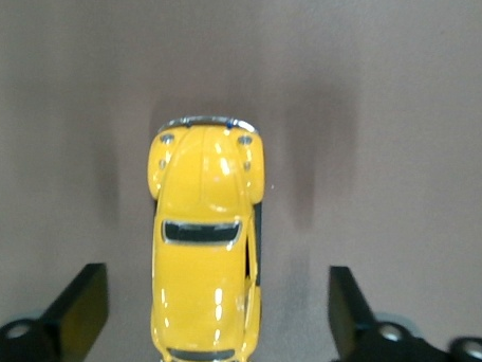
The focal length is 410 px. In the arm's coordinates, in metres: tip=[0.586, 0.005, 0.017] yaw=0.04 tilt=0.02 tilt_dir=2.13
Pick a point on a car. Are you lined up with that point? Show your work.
Car: at (207, 159)
Where the gripper would land: (222, 277)
Error right in the picture ~ -0.003 m
Error up in the picture ~ 0.051 m
Picture right, in the arm's axes = (cos(yaw), sin(yaw)) = (cos(0.04), sin(0.04)) = (0.999, 0.040)
Picture up, in the arm's axes = (-sin(yaw), cos(yaw)) = (-0.040, 0.999)
Move = error right * picture right + error up * picture up = -0.003 * (0.999, 0.040) + 0.051 * (-0.040, 0.999) = (-0.005, 0.051) m
Target = tip + move = (0.586, 0.005) + (-0.005, 0.051) = (0.581, 0.056) m
Distance to move = sqrt((-0.005)**2 + 0.051**2) = 0.051 m
Lined up (within 0.02 m)? 0.051 >= 0.02, so no
